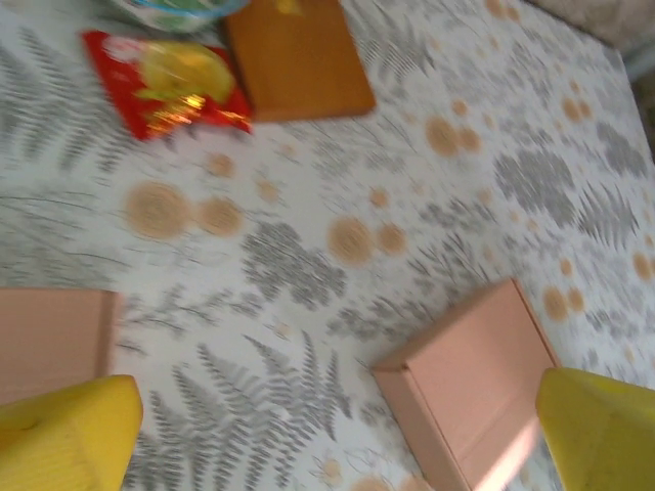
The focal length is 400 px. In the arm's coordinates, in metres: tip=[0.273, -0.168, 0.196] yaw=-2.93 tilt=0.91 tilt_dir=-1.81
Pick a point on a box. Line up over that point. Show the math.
Box: at (461, 386)
Where the gripper would land: (193, 389)
Offset right in the image ≈ 0.181 m
Offset up in the image ≈ -0.001 m
Image right, in the arm's axes = (cos(yaw), sin(yaw)) = (cos(-2.93), sin(-2.93)) = (-0.978, -0.210)
Image up, in the arm's axes = (-sin(yaw), cos(yaw)) = (0.210, -0.978)
Move = offset right × image right + offset up × image up = 0.181 × (-0.978, -0.210) + (-0.001) × (0.210, -0.978) = (-0.177, -0.037) m
Goal = tip + move = (0.273, -0.168) + (-0.177, -0.037) = (0.096, -0.205) m
Length of the move = √((-0.177)² + (-0.037)²) = 0.181 m
Lined up before moving (within 0.02 m)? 0.181 ≥ 0.02, so no
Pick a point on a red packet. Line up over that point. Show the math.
Red packet: at (165, 86)
Where the gripper would land: (193, 389)
Offset right in the image ≈ -0.043 m
Offset up in the image ≈ 0.191 m
Image right, in the arm's axes = (cos(yaw), sin(yaw)) = (cos(-2.93), sin(-2.93)) = (-0.978, -0.210)
Image up, in the arm's axes = (-sin(yaw), cos(yaw)) = (0.210, -0.978)
Move = offset right × image right + offset up × image up = -0.043 × (-0.978, -0.210) + 0.191 × (0.210, -0.978) = (0.082, -0.178) m
Goal = tip + move = (0.273, -0.168) + (0.082, -0.178) = (0.355, -0.346) m
Length of the move = √(0.082² + (-0.178)²) = 0.196 m
Lined up before moving (within 0.02 m)? 0.196 ≥ 0.02, so no
